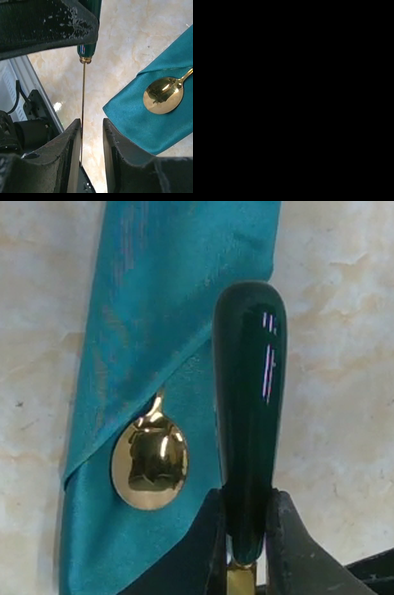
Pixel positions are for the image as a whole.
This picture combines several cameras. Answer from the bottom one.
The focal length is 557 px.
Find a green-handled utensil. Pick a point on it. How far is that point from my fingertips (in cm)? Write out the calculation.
Where the fingertips would meet: at (250, 505), depth ≈ 14.9 cm
Green-handled utensil: at (252, 382), depth ≈ 12.5 cm
Ahead = object depth - fingertip depth = 12.5 - 14.9 = -2.4 cm
Right of the fingertips ≈ 0.0 cm
Down from the fingertips ≈ -3.1 cm
Total distance = √(ahead² + right² + down²) = √((-2.4)² + 0.0² + (-3.1)²) = 3.9 cm
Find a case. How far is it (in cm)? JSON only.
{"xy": [179, 267], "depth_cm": 24.8}
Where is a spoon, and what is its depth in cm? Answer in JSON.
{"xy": [149, 466], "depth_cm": 27.5}
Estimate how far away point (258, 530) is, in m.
0.144
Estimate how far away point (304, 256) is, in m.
0.301
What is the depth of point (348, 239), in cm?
31.1
